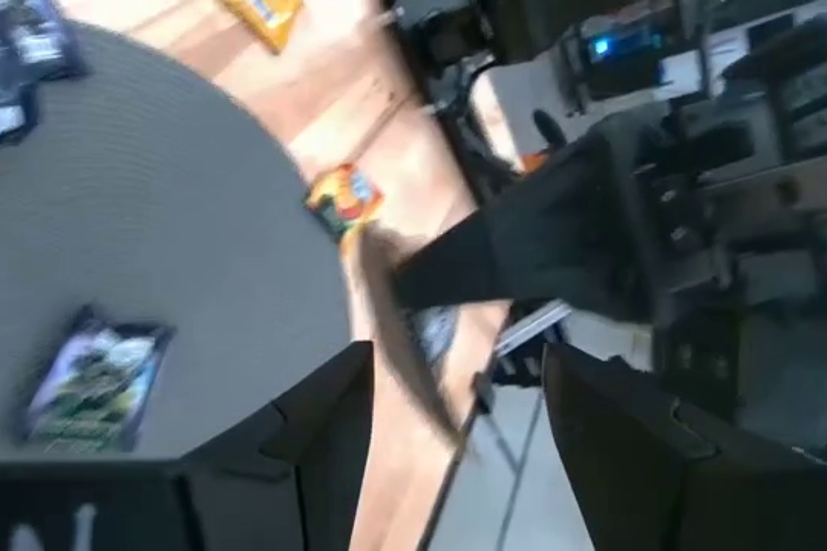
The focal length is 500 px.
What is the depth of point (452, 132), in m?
0.607
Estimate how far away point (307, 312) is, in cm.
40.6
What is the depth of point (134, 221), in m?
0.299
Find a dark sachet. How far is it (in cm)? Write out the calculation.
Location: (83, 418)
Edges: (73, 451), (116, 325)
Size in the image = √((116 − 73)² + (451 − 325)²) = 133 px
True size ≈ 6.9 cm
Distance = focal length × true size / size in the image = 500 × 6.9 / 133 = 25.9 cm
